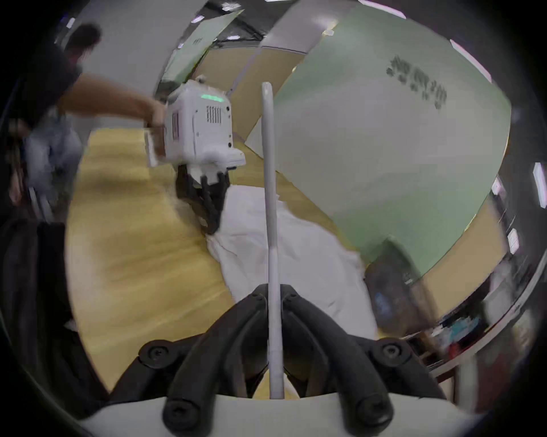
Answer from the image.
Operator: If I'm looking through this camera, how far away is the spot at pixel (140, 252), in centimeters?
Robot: 17.6 centimeters.
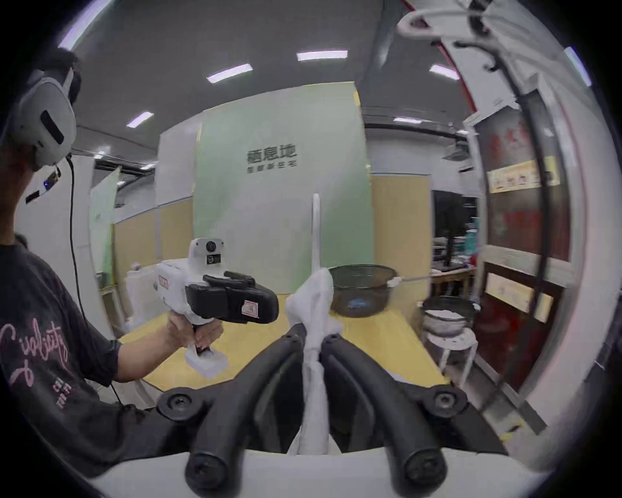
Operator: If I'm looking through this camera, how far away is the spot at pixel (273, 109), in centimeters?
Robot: 97.5 centimeters.
